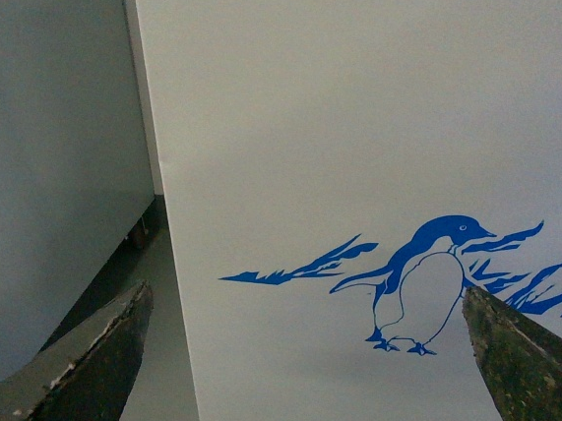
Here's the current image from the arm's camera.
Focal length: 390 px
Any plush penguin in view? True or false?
False.

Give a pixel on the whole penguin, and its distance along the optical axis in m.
(430, 288), 0.277 meters

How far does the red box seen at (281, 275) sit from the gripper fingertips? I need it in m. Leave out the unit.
Can't see any red box.

